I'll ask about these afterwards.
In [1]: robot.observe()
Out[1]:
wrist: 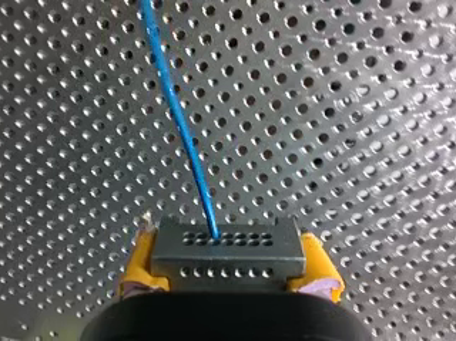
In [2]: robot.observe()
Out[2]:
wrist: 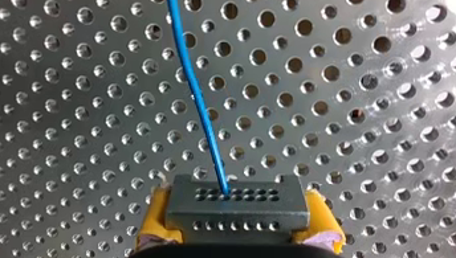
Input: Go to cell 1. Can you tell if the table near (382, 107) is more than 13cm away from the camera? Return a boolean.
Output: true
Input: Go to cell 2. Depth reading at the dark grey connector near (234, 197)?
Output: Maybe 11.2cm.
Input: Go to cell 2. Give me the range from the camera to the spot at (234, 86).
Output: The spot at (234, 86) sits about 22.3cm away.
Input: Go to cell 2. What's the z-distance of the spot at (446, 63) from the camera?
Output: 19.7cm, roughly.
